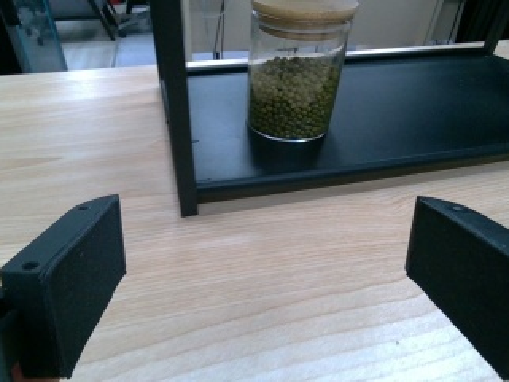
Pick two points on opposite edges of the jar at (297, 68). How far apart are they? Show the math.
True span ~ 6.3 cm
Edges: (248, 65), (341, 72)
Span in pixels = sqrt((341 - 248)**2 + (72 - 65)**2) = 93 px
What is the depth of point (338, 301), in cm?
15.5
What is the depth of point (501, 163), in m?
0.243
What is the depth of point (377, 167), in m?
0.215
